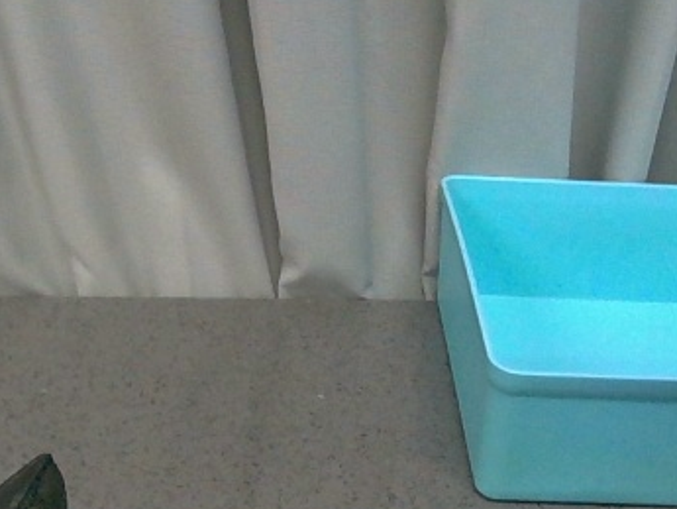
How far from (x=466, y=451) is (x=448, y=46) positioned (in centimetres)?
26.6

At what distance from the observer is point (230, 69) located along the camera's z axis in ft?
1.796

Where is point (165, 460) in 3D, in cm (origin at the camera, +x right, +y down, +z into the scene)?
(-10.5, 12.5, 46.1)

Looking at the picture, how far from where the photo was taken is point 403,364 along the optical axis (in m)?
0.562

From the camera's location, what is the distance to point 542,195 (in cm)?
60.5

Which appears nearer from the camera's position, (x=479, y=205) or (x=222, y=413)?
(x=222, y=413)

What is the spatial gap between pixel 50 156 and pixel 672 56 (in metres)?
0.443

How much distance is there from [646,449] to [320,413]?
0.200 metres

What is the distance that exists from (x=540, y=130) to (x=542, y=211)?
0.064m

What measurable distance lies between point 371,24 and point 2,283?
0.344 meters

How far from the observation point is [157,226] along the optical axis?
604mm

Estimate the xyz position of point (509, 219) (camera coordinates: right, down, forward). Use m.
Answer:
(0.131, -0.026, 0.614)

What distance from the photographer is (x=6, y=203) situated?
23.15 inches

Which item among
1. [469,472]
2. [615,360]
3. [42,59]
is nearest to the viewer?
[469,472]

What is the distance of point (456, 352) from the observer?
507mm

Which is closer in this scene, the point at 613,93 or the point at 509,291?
the point at 613,93

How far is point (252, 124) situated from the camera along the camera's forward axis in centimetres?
56.9

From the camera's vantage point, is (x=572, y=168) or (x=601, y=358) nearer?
(x=601, y=358)

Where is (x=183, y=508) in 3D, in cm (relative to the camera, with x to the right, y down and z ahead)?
(-8.8, 14.3, 42.8)

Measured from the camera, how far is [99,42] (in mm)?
539

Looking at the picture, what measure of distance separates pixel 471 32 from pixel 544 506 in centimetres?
30.4

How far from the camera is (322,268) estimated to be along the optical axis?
60.8cm

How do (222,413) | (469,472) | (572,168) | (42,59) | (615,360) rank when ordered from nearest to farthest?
(469,472) < (222,413) < (42,59) < (615,360) < (572,168)
